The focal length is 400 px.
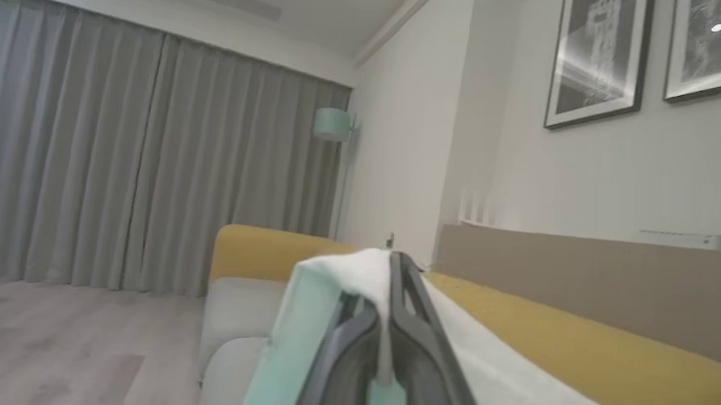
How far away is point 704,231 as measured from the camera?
3.328 ft

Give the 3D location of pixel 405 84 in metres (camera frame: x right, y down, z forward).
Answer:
(0.284, -0.734, 2.511)

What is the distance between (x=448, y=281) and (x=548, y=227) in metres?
0.53

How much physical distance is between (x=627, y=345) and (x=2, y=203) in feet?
11.83

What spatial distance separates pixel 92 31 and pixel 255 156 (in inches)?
55.99

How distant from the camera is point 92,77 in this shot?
9.728ft

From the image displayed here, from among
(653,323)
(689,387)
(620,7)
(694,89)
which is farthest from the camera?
(620,7)

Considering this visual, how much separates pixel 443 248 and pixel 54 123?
9.411 feet

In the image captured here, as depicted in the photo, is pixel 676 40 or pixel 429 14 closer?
pixel 676 40

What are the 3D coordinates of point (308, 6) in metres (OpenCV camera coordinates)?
(-0.369, -1.412, 2.959)

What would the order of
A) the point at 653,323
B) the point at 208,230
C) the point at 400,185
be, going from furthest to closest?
1. the point at 208,230
2. the point at 400,185
3. the point at 653,323

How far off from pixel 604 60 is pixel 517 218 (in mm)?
689

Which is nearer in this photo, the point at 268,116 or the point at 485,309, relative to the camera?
the point at 485,309

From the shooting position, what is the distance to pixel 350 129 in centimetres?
306.7

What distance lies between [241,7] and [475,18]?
2.00 m

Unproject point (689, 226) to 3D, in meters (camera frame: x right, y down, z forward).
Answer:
(0.936, 0.065, 1.051)

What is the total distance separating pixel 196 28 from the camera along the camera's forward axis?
3149mm

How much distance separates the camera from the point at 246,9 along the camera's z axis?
3140mm

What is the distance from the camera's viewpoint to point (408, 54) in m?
2.55

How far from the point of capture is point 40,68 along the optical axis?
2849mm

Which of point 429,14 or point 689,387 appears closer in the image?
point 689,387

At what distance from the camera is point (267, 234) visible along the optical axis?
270.3 centimetres

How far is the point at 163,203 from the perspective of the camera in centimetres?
310.3
